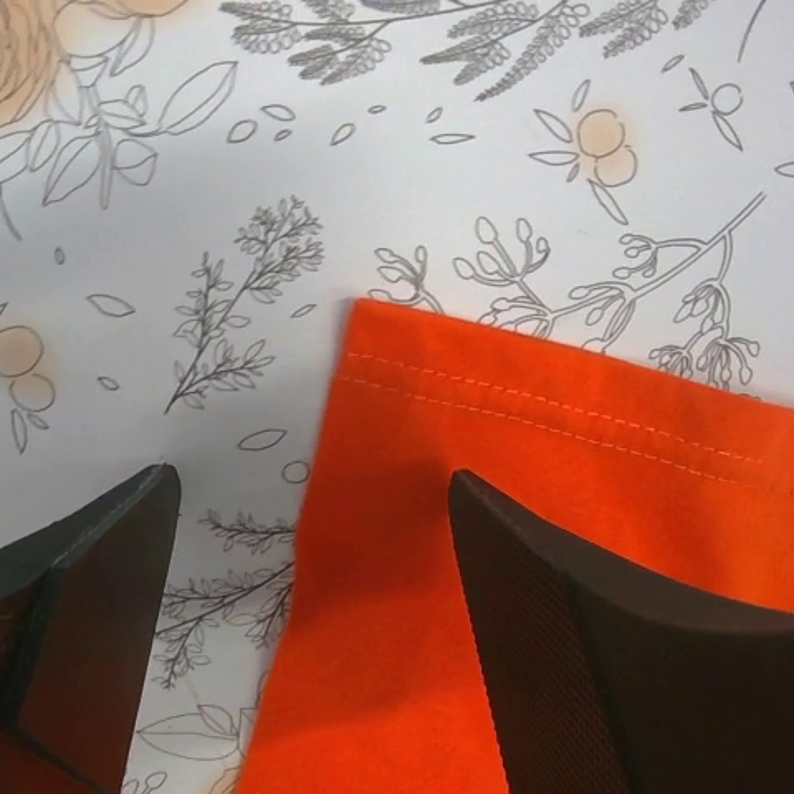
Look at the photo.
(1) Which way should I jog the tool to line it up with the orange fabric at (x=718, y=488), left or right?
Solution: right
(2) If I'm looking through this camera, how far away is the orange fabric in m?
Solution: 0.160 meters
